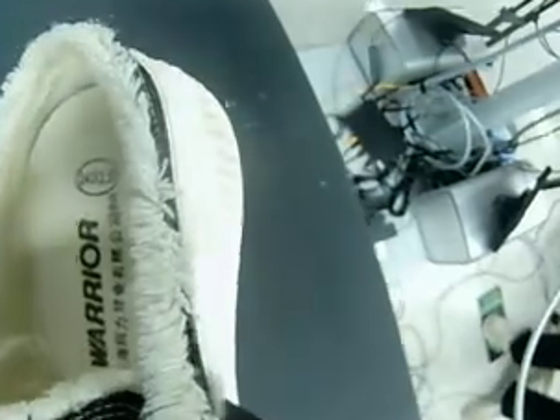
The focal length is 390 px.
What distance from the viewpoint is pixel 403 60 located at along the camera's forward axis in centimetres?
103.9

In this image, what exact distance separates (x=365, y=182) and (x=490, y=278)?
2.353 feet

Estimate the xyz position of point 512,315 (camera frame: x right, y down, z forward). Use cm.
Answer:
(100.9, 39.3, 140.7)

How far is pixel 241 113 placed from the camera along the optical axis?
444 mm

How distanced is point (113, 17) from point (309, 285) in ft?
1.347

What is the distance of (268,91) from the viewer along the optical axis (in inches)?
18.00

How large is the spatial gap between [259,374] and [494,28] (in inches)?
47.91

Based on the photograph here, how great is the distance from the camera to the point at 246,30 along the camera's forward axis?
464 millimetres

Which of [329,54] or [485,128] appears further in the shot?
[329,54]

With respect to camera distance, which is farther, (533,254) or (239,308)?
(533,254)

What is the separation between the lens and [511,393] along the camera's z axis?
1.294m

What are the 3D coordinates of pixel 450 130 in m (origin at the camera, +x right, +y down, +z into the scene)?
(0.531, -0.255, 1.118)

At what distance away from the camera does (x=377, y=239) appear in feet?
3.711

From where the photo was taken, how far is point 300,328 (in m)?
0.427

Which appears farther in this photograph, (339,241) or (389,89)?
(389,89)

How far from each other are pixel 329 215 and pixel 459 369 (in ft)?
3.998

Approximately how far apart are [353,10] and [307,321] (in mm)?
1348

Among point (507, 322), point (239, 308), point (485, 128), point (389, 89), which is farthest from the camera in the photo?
point (507, 322)

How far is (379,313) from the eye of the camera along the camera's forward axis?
17.89 inches

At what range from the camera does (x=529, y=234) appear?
1.502 metres

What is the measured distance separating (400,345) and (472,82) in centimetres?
122.4

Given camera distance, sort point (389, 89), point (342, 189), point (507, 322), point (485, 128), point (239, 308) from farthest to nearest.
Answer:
point (507, 322) → point (389, 89) → point (485, 128) → point (342, 189) → point (239, 308)

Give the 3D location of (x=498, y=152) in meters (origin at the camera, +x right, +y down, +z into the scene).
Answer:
(0.714, -0.205, 1.124)
